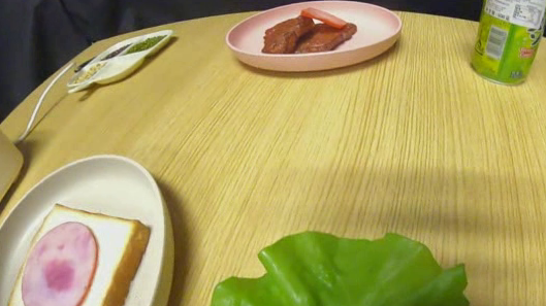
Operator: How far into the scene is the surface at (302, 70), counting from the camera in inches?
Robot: 12.5 inches.
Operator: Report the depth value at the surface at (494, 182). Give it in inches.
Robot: 7.4 inches.
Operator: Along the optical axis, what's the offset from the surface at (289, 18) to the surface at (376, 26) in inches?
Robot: -2.8 inches.
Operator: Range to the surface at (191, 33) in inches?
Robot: 21.2 inches.
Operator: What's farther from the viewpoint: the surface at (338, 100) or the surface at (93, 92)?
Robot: The surface at (93, 92).
